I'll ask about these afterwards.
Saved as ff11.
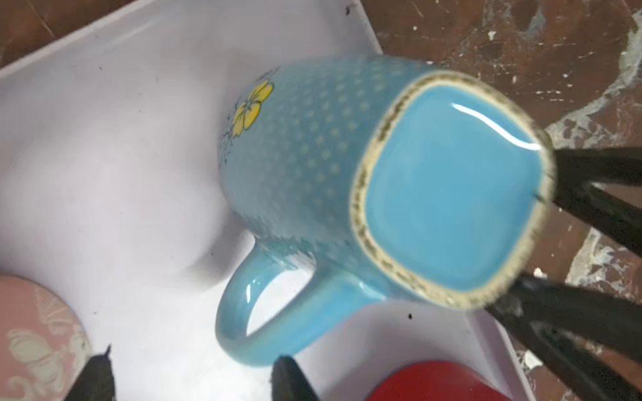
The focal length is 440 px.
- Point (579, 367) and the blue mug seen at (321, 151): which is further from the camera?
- Point (579, 367).
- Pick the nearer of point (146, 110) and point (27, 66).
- Point (27, 66).
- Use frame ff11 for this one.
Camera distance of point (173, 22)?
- 181 mm.
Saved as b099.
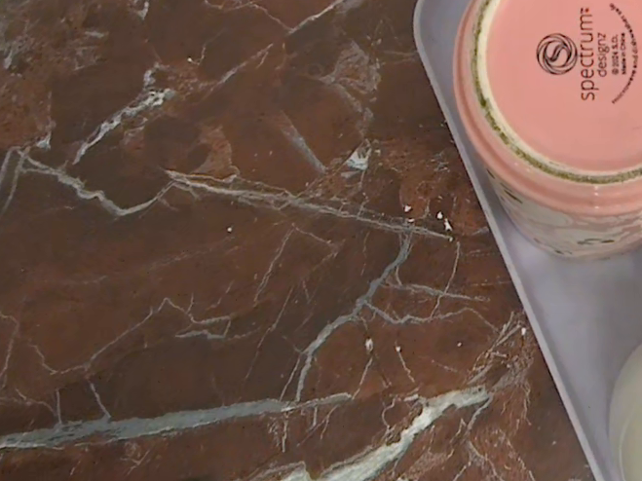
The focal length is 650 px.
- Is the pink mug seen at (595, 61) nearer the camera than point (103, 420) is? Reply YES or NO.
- YES.
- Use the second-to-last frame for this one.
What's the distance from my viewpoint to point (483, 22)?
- 246 mm.
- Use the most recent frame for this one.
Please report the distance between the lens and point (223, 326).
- 333 mm.
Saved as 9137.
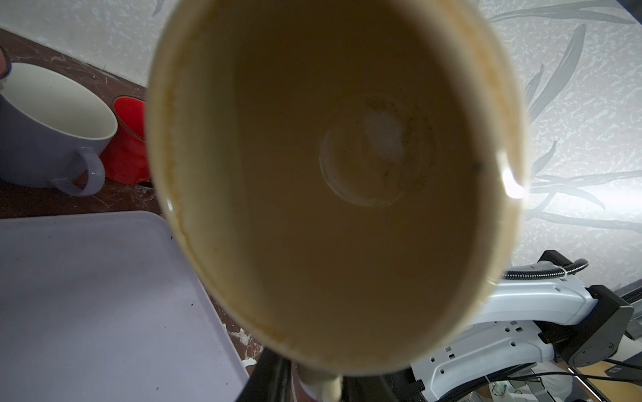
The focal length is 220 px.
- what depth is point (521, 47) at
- 581 mm.
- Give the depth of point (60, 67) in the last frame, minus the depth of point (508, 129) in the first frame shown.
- 231 mm.
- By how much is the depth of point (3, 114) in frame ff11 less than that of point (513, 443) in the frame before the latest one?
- 120 mm.
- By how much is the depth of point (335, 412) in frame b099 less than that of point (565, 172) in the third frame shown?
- 257 mm.
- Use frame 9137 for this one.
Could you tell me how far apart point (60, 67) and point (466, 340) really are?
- 755 mm.
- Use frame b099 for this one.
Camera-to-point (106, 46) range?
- 377 mm.
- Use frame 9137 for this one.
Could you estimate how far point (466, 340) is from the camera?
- 353 mm.
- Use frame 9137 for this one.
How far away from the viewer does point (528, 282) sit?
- 280 mm.
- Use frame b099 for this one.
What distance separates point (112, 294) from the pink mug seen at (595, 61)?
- 253 mm.
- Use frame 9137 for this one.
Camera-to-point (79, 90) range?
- 256 mm.
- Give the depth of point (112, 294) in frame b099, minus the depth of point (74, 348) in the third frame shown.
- 157 mm.
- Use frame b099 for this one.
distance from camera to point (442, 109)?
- 309 mm.
